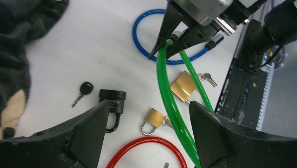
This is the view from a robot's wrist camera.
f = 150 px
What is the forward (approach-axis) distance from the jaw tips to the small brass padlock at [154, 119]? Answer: 7.2 centimeters.
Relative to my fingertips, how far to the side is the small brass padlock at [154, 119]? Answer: Right: 1.1 centimeters.
